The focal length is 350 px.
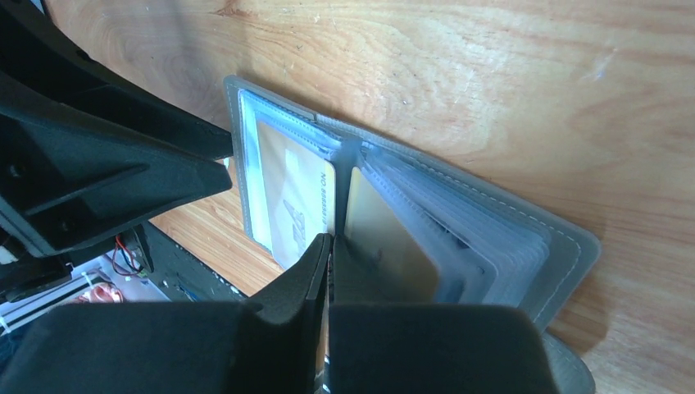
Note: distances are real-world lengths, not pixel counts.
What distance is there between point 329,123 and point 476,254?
0.246 feet

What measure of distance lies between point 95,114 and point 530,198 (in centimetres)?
19.3

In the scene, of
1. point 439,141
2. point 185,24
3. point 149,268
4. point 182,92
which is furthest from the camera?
point 149,268

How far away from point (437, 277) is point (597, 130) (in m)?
0.056

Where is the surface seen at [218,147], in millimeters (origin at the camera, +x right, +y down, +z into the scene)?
(-69, -26, 191)

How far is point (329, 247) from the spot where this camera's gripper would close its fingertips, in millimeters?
24

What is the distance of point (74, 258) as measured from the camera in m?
0.421

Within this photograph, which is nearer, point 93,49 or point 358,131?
point 358,131

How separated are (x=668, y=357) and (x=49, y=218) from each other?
0.224m

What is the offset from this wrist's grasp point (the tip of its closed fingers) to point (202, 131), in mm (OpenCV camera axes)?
(-69, -53, 36)

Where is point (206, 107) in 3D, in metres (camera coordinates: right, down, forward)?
(-0.080, -0.051, 0.203)

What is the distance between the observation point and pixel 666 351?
9.5cm

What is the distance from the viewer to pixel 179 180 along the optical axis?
0.527 feet

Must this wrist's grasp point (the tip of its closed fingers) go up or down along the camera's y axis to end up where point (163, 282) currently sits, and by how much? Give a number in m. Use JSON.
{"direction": "down", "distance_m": 0.085}

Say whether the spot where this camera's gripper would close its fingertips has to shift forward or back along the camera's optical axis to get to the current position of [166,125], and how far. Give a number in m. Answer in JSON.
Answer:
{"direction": "forward", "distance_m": 0.031}

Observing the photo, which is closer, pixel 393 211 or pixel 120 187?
pixel 393 211

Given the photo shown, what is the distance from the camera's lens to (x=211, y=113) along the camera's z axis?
20.1 cm

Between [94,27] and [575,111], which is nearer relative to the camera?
[575,111]

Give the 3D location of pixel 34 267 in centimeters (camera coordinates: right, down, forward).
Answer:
(-33.7, 7.8, 37.8)

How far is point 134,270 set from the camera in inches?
18.72

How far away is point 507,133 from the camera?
0.099 metres

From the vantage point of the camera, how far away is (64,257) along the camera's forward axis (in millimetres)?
412

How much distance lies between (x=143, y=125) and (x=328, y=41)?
0.110 meters

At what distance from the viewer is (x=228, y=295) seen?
310 millimetres

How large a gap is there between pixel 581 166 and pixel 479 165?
27mm

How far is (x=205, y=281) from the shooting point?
0.334 metres

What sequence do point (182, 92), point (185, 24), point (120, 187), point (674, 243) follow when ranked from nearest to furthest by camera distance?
point (674, 243), point (120, 187), point (185, 24), point (182, 92)
